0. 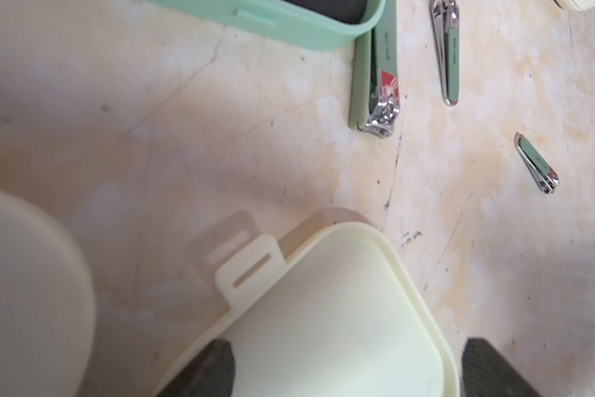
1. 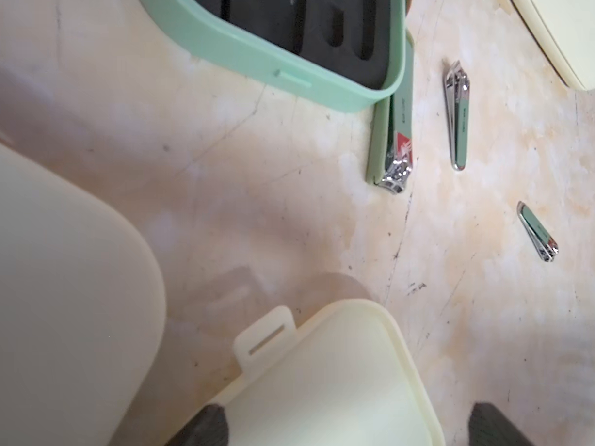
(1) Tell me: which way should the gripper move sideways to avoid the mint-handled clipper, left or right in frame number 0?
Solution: left
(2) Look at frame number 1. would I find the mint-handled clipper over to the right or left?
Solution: right
